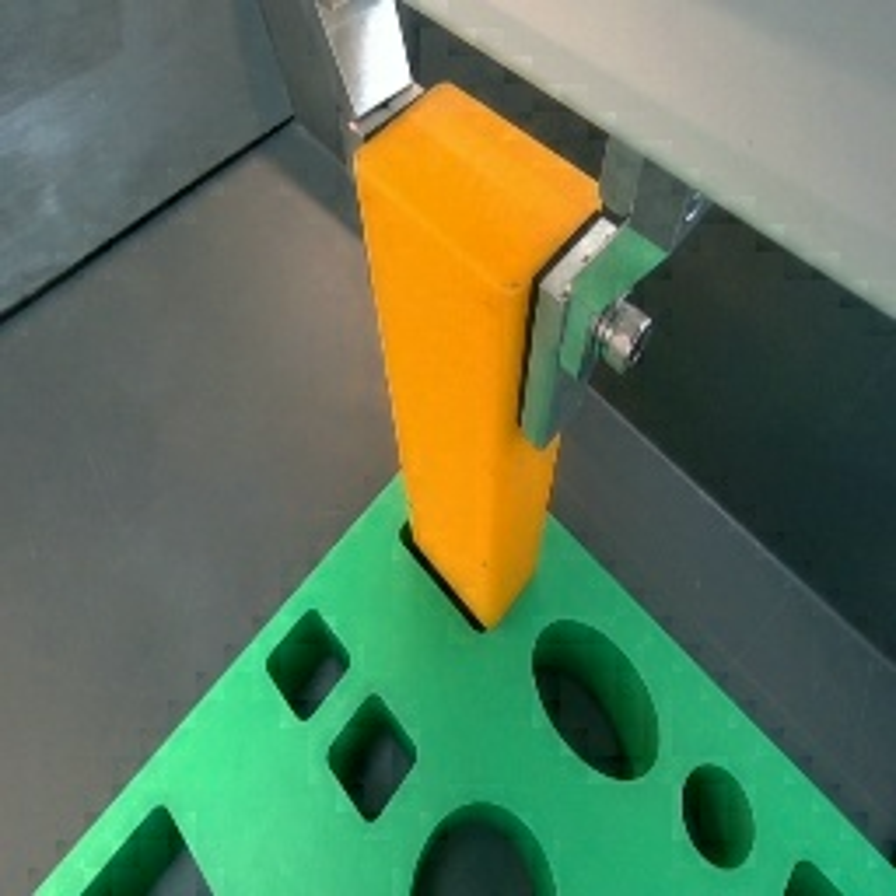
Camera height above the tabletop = 27.2 cm
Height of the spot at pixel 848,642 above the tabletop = 0.0 cm
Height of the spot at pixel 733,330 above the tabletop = 6.9 cm
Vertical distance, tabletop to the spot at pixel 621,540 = 0.0 cm
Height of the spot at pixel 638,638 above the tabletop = 4.9 cm
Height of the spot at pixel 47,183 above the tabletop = 3.1 cm
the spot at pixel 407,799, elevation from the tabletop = 5.0 cm
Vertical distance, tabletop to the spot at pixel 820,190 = 23.1 cm
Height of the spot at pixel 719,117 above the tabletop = 23.2 cm
